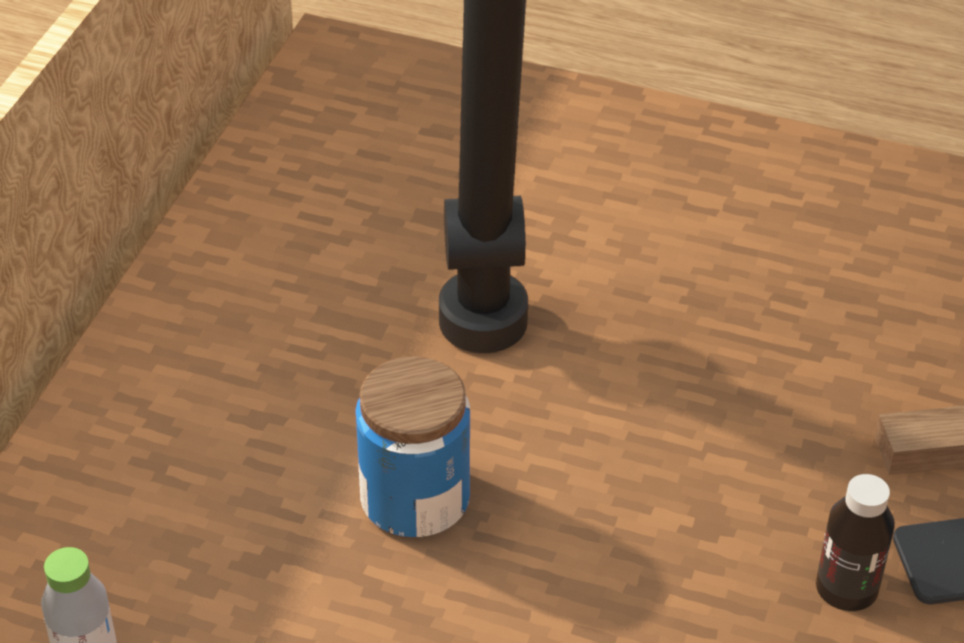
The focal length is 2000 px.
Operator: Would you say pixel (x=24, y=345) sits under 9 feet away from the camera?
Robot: Yes.
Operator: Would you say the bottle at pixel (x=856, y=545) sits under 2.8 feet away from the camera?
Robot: No.
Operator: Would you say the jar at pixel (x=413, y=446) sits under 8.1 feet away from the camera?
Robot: Yes.
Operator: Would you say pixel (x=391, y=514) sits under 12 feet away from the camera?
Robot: Yes.
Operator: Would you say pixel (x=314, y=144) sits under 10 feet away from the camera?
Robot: Yes.
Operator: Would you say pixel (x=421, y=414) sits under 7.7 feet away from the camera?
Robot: Yes.
